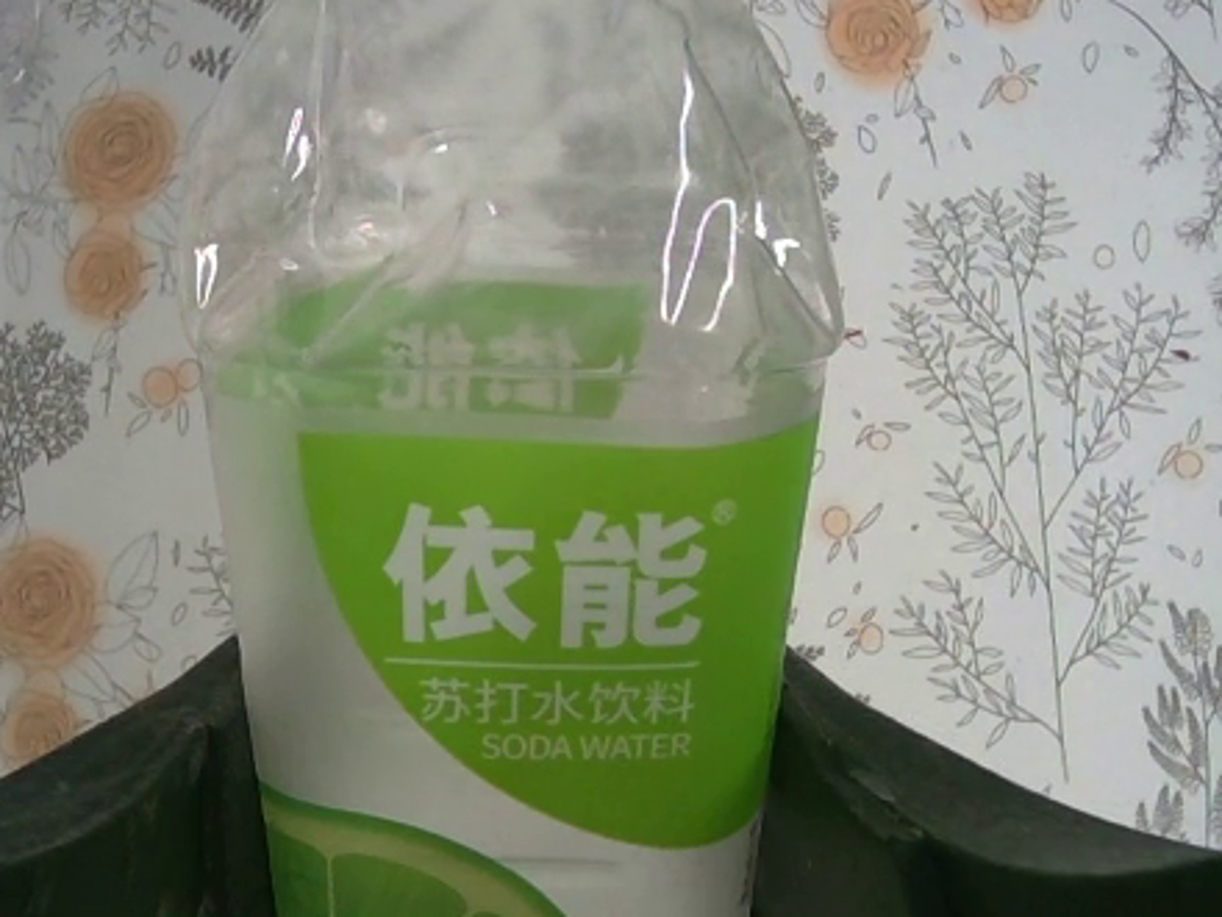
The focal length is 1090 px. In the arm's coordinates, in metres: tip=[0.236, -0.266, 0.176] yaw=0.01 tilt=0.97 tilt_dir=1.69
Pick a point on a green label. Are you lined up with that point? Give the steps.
Green label: pixel (517, 379)
Where the gripper would land if lowered straight down: (515, 628)
Gap right in the picture ≈ 0.011 m
Gap up in the picture ≈ 0.021 m
Picture right, in the arm's axes = (cos(yaw), sin(yaw)) = (cos(0.01), sin(0.01)) = (1.000, 0.010)
Picture up, in the arm's axes = (-sin(yaw), cos(yaw)) = (-0.010, 1.000)
Move = gap right × picture right + gap up × picture up = 0.011 × (1.000, 0.010) + 0.021 × (-0.010, 1.000) = (0.011, 0.021) m
Goal = tip + move = (0.236, -0.266) + (0.011, 0.021) = (0.247, -0.245) m
Length of the move = √(0.011² + 0.021²) = 0.024 m
Lined up (within 0.02 m)? 0.024 ≥ 0.02, so no
